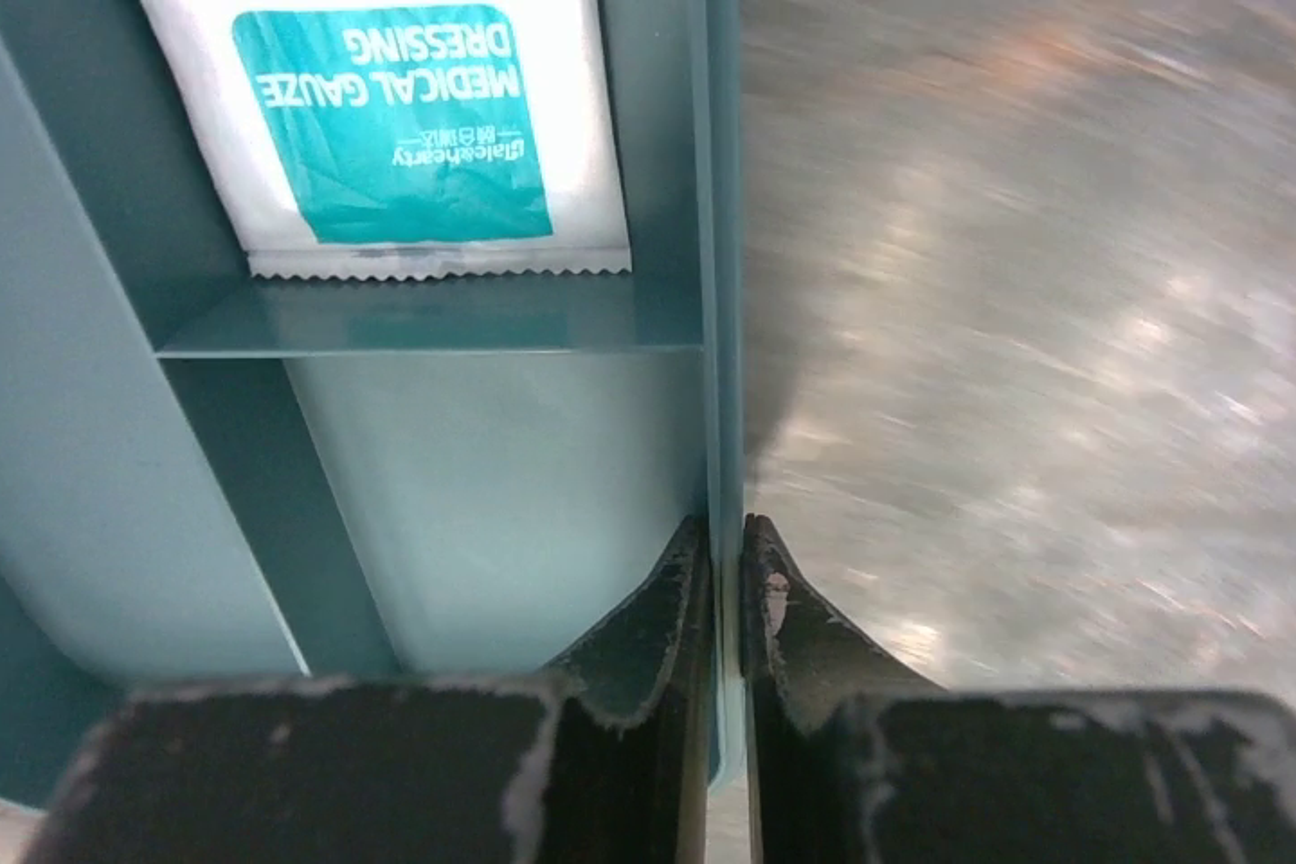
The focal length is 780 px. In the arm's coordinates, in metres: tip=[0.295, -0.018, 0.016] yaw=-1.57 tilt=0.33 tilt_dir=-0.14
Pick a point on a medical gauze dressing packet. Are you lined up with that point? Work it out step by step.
Medical gauze dressing packet: pixel (395, 135)
Going straight down, the gripper lands at: (725, 502)
Gap right in the image: about -0.047 m
Gap up in the image: about 0.072 m
Image right, in the arm's axes = (cos(yaw), sin(yaw)) = (cos(-1.57), sin(-1.57)) = (0.001, -1.000)
Image up, in the arm's axes = (-sin(yaw), cos(yaw)) = (1.000, 0.001)
Move = gap right * image right + gap up * image up = -0.047 * (0.001, -1.000) + 0.072 * (1.000, 0.001) = (0.072, 0.047) m
Goal = tip + move = (0.295, -0.018) + (0.072, 0.047) = (0.367, 0.029) m
Length of the move = sqrt(0.072^2 + 0.047^2) = 0.086 m
Lined up (within 0.02 m)? 0.086 >= 0.02, so no
